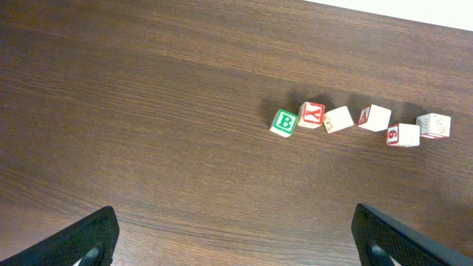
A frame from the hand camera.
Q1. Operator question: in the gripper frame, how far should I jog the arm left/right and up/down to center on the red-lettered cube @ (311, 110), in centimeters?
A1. right: 11 cm, down: 5 cm

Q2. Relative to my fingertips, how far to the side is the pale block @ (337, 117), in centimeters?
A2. right: 15 cm

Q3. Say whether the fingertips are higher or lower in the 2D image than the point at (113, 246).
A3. higher

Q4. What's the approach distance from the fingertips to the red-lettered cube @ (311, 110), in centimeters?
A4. about 26 cm

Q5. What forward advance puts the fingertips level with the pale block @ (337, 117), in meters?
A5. about 0.26 m

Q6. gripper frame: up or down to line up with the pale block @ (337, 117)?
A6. down

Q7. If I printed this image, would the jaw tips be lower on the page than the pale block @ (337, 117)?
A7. yes

